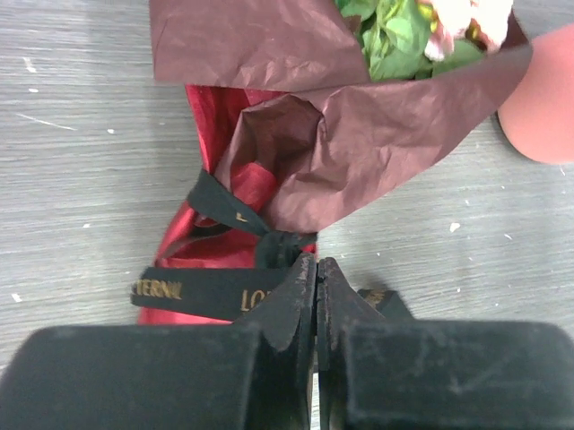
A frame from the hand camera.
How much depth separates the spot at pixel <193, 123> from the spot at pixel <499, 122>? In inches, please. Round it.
Along the optical axis, the spot at pixel <499, 122> lies beyond the spot at pixel <193, 123> by 2 inches.
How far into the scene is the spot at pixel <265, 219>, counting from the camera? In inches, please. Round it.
The distance between the camera and the spot at pixel <265, 219> comes out to 9 inches.
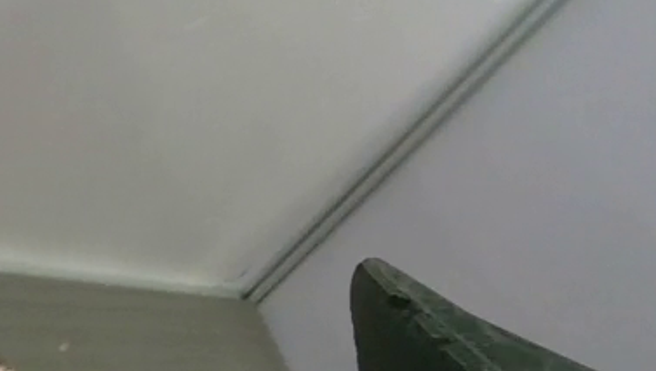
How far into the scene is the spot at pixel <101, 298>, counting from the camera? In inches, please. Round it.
The distance between the camera and the spot at pixel <101, 298> comes out to 37 inches.
